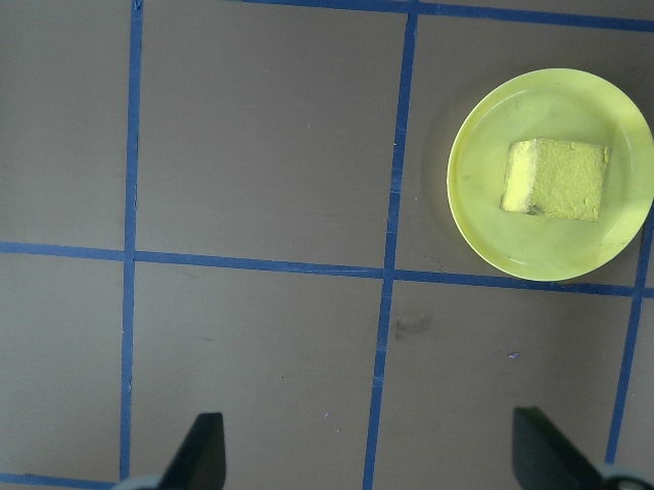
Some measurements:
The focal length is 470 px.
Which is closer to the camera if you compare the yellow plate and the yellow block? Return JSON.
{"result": "yellow block"}
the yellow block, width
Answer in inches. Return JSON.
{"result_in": 3.1}
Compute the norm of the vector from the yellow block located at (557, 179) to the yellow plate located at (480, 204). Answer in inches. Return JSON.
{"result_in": 3.0}
